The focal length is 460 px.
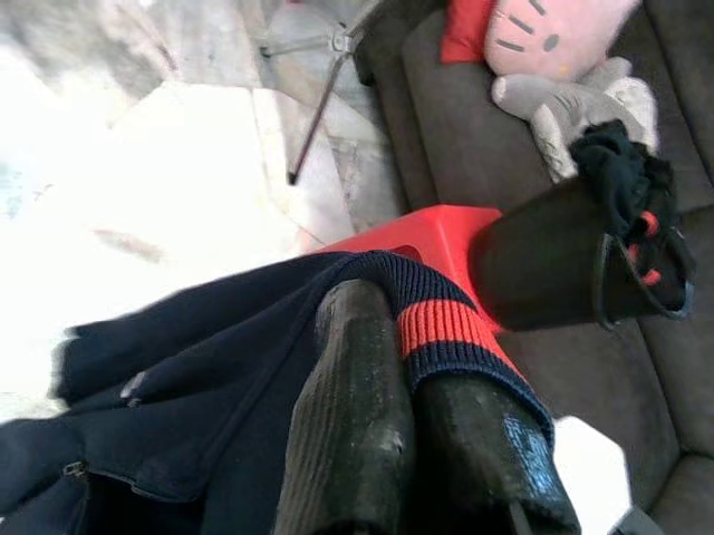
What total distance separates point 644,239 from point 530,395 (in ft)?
2.377

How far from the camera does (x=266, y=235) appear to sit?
1112mm

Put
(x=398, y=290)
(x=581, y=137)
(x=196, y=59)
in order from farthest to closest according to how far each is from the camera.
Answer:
(x=196, y=59), (x=581, y=137), (x=398, y=290)

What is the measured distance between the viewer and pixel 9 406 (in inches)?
28.46

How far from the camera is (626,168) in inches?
25.61

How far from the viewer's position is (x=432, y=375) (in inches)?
2.44

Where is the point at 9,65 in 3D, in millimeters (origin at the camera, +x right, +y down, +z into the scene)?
(-672, -384, 857)

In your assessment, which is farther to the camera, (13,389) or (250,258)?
(250,258)

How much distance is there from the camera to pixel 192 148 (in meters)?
1.050

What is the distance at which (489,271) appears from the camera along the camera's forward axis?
874mm

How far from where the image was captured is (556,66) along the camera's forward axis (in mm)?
1125

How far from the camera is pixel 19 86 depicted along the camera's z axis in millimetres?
857

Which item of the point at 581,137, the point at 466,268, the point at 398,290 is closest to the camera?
the point at 398,290

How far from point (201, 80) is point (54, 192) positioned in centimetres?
46.3

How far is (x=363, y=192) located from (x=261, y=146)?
13.58 inches

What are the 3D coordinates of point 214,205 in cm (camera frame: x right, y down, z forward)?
(-34.2, -14.1, 104.6)

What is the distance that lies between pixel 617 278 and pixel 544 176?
57.2 cm

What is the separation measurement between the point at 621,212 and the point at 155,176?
0.895 metres

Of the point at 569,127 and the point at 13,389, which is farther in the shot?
the point at 569,127

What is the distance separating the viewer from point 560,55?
1.109 meters

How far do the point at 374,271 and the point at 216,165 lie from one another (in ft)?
3.507

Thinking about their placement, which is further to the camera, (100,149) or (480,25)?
(480,25)

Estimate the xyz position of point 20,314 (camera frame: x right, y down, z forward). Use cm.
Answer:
(-58.0, 8.3, 76.0)
